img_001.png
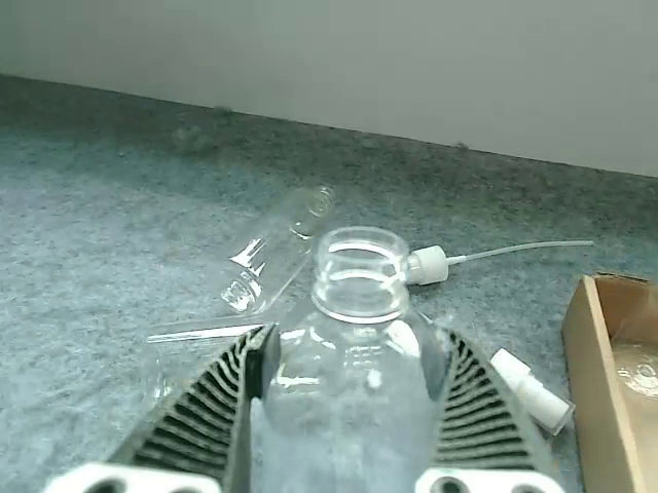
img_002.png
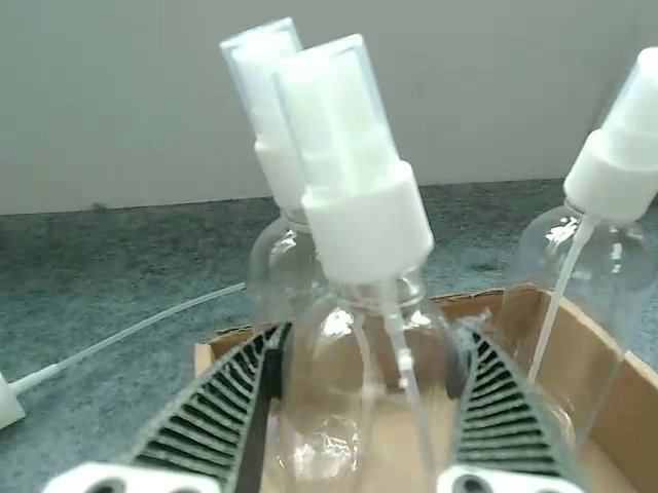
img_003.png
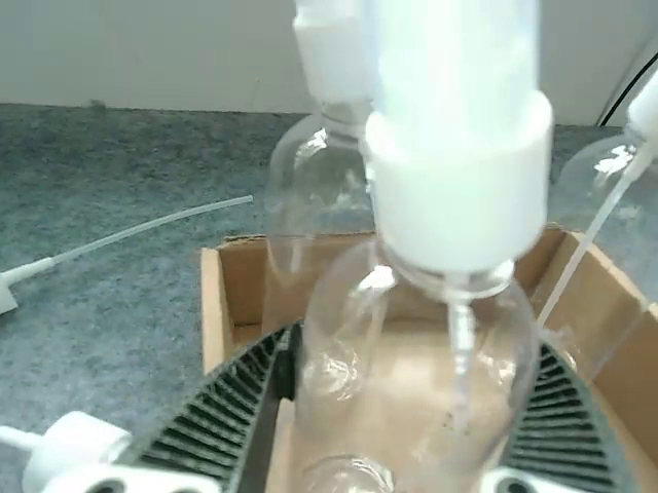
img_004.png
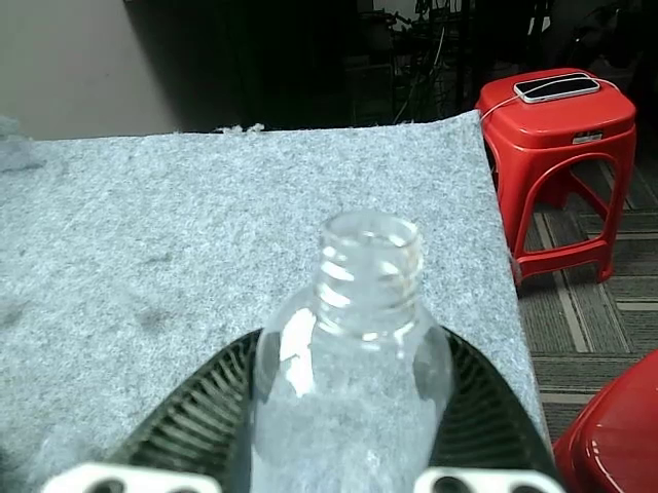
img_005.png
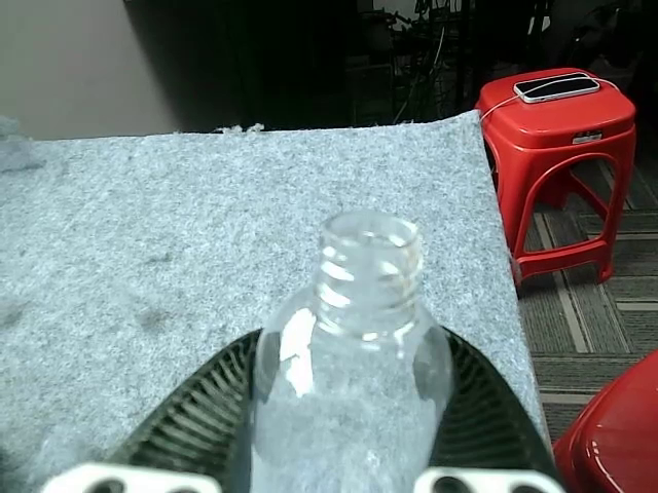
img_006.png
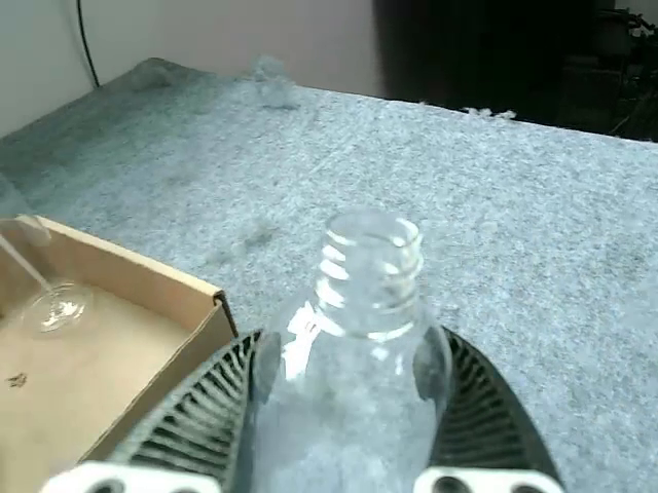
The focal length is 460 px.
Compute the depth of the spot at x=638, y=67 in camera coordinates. 166.0 cm.
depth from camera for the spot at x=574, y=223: 28.7 cm.
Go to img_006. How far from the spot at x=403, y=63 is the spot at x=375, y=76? 11.8 cm.
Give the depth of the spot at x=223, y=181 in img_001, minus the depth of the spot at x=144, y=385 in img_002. 18.2 cm.
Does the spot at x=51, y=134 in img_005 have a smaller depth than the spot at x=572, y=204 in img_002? No.
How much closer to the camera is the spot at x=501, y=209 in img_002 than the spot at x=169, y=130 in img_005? 74.0 cm.
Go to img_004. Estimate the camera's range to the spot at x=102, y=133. 87.1 cm.
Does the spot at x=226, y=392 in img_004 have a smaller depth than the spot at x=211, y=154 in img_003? Yes.
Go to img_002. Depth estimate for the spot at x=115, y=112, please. 32.5 cm.
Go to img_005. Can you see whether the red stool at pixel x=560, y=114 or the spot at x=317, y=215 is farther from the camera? The red stool at pixel x=560, y=114.
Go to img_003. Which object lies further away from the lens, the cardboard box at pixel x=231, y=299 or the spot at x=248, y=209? The spot at x=248, y=209.
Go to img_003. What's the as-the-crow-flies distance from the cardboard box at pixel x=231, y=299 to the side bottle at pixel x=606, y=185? 13.2 cm.
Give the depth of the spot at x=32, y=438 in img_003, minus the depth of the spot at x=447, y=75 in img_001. -28.8 cm.
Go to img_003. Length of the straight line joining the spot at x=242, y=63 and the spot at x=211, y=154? 8.3 cm.
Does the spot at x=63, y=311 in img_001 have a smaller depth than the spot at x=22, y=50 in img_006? Yes.
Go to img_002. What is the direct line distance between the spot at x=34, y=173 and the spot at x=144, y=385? 21.2 cm.
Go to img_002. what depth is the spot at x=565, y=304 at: 15.0 cm.
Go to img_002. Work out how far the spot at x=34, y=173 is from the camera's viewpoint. 33.0 cm.
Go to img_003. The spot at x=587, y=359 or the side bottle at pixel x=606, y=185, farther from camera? The spot at x=587, y=359.
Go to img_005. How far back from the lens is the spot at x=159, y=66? 108.1 cm.
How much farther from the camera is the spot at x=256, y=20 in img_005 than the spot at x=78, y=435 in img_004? 95.3 cm.
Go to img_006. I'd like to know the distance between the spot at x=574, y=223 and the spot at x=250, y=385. 24.9 cm.
